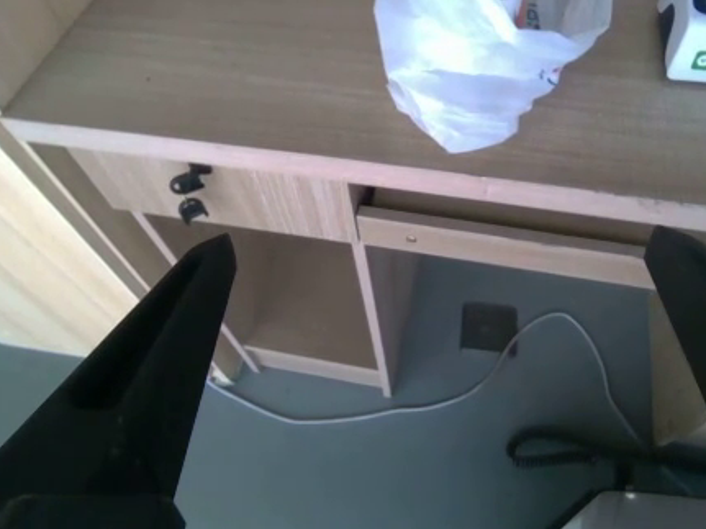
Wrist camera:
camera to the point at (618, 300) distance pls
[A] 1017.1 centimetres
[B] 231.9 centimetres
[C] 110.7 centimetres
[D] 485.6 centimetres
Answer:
C
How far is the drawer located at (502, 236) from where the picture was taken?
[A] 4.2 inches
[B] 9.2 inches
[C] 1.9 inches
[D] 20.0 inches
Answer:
D
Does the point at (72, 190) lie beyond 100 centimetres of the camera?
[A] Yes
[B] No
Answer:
B
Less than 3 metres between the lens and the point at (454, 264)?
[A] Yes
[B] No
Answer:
A
